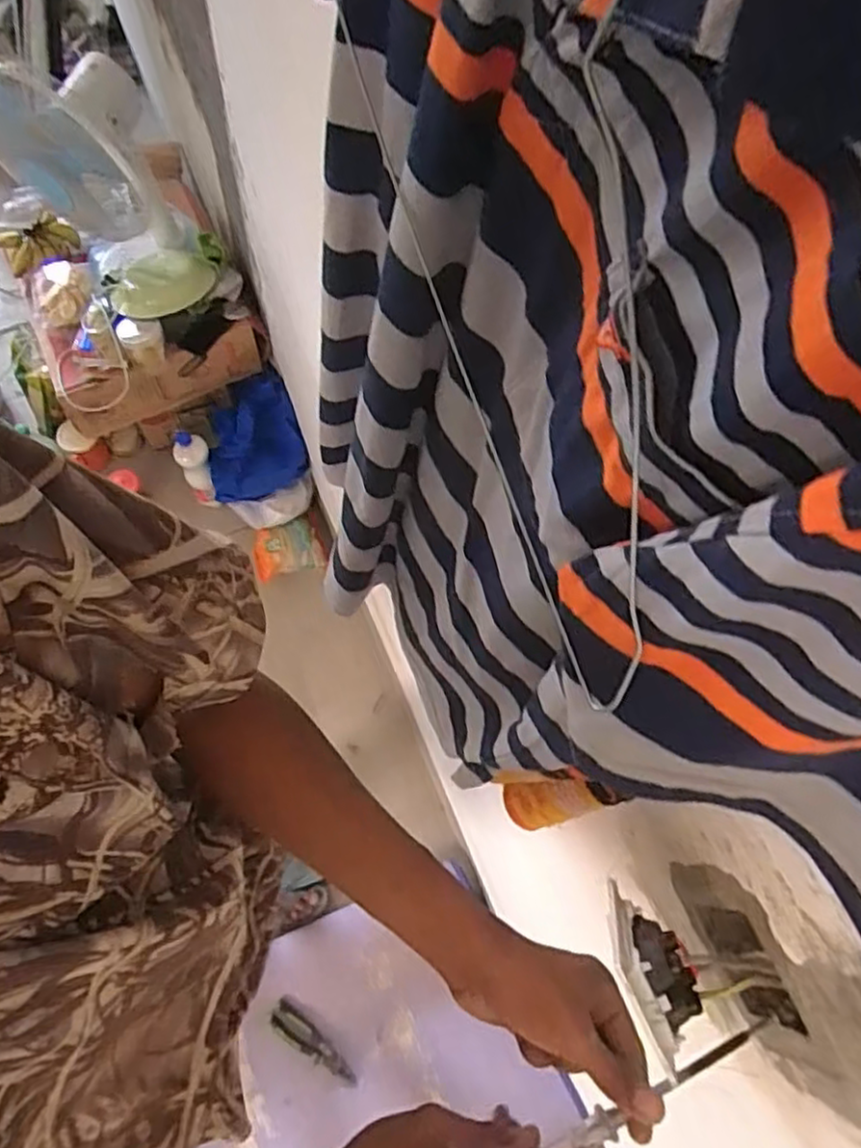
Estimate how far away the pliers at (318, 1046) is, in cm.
127.0
